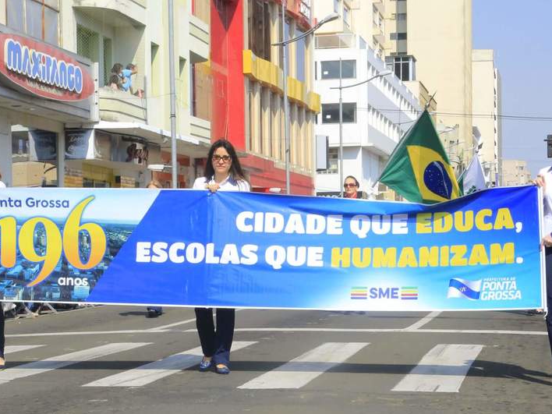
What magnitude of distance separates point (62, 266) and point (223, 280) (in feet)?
4.87

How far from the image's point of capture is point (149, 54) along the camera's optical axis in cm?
3852

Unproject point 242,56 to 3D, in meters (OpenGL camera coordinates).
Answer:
(-1.55, 7.01, -54.37)

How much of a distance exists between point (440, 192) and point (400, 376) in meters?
6.78

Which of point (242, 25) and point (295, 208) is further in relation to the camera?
point (242, 25)

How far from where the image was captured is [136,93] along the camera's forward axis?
37591mm

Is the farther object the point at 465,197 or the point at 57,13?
the point at 57,13

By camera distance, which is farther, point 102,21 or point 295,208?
point 102,21

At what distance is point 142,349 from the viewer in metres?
12.2

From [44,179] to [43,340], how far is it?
20.5 meters

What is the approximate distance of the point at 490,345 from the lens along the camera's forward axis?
12463 millimetres

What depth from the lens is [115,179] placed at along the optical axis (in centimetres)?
3919

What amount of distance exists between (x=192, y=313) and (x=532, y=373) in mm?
8957

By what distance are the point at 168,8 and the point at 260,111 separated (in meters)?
24.3

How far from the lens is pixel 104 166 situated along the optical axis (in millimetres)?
38034

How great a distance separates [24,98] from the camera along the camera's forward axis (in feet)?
94.6

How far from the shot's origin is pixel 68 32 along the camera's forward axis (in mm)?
33358

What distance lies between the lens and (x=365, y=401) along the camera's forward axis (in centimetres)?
817

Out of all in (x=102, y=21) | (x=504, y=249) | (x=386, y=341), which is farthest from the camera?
(x=102, y=21)

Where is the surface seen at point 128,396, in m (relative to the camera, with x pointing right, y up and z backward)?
(-1.07, -1.38, -8.44)

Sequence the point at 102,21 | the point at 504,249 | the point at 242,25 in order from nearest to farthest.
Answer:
the point at 504,249 → the point at 102,21 → the point at 242,25

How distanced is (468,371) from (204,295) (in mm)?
2345

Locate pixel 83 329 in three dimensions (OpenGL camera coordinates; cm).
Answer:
(-263, -167, -1586)
